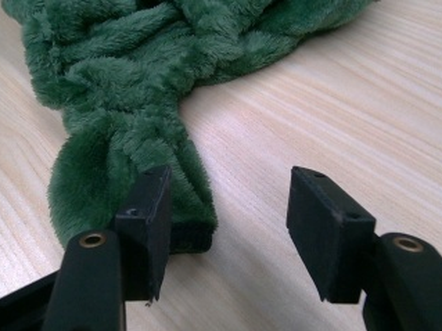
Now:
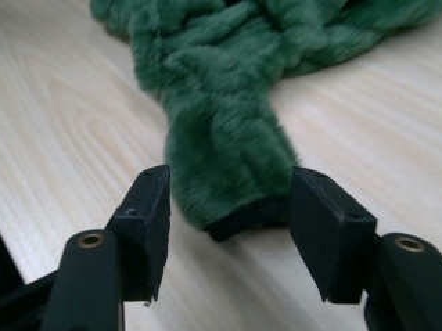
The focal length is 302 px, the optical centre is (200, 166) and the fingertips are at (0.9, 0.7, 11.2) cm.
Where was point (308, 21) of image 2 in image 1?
[222, 29]
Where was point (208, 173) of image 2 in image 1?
[97, 206]
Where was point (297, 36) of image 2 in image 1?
[210, 45]
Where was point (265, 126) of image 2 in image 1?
[165, 146]
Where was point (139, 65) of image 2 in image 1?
[35, 78]
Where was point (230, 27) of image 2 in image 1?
[143, 32]
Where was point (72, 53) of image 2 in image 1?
out of view
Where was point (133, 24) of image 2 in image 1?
[25, 33]
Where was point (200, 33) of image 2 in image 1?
[103, 42]
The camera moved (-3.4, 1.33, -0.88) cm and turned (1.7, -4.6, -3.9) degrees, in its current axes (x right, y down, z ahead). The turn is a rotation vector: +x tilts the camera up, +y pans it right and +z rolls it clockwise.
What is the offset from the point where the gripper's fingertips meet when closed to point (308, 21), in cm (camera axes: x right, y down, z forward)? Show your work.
Same point in image 1: (222, 29)
Lens distortion: small
Without the rotation = (222, 29) rotated by (-1.7, 4.6, 3.9) degrees = (255, 41)
Shift in x = 255 - 308 = -53 px
Pixels from centre = 255 - 200 = 55 px
Depth = (focal length * move right - pixels from centre * move ahead) / shift = (302 * (-3.4) - 55 * (-0.88)) / (-53) = (-1026.8 - (-48.4)) / (-53) = -978.4 / (-53) = 18.5 cm
Right of the camera = (x - centre x) * depth / focal length = (308 - 200) * 18.5 / 302 = 6.6 cm
Down from the camera = (y - centre y) * depth / focal length = (21 - 166) * 18.5 / 302 = -8.9 cm
Offset = (right, down, depth) - fingertips = (6.6, -8.9, 18.5) - (0.9, 0.7, 11.2) = (5.7, -9.6, 7.3) cm
Between the fingers? no
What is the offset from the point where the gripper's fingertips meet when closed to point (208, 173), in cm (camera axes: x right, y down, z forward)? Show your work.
Same point in image 1: (97, 206)
Lens distortion: small
Without the rotation = (97, 206) rotated by (-1.7, 4.6, 3.9) degrees = (120, 208)
Shift in x = 120 - 208 = -88 px
Pixels from centre = 120 - 200 = -80 px
Depth = (focal length * move right - pixels from centre * move ahead) / shift = (302 * (-3.4) - (-80) * (-0.88)) / (-88) = (-1026.8 - 70.4) / (-88) = -1097.2 / (-88) = 12.5 cm
Right of the camera = (x - centre x) * depth / focal length = (208 - 200) * 12.5 / 302 = 0.3 cm
Down from the camera = (y - centre y) * depth / focal length = (173 - 166) * 12.5 / 302 = 0.3 cm
Offset = (right, down, depth) - fingertips = (0.3, 0.3, 12.5) - (0.9, 0.7, 11.2) = (-0.6, -0.4, 1.3) cm
Between the fingers? maybe
